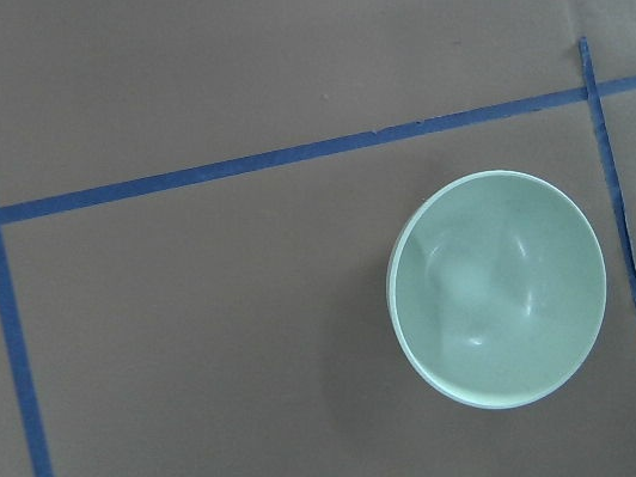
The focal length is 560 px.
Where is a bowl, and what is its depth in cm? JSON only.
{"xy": [496, 280], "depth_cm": 36.8}
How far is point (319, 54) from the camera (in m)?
0.360
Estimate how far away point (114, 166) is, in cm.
33.1
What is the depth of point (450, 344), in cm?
36.0
